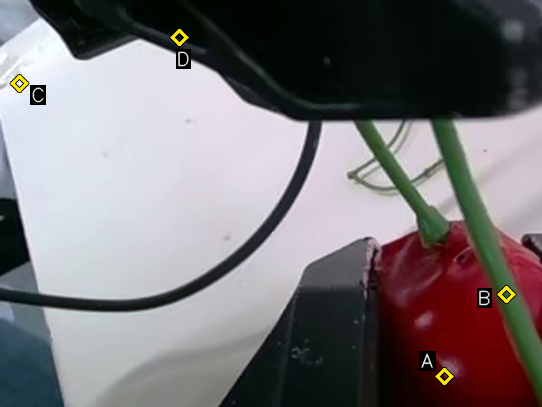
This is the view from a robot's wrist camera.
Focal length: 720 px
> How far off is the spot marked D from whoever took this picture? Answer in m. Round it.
0.08 meters
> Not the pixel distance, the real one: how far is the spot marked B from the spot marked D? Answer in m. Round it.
0.04 meters
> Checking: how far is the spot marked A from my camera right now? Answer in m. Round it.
0.07 meters
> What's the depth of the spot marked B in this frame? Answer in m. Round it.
0.07 meters
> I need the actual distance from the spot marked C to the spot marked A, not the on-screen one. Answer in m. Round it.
0.56 meters
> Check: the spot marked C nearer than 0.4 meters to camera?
no
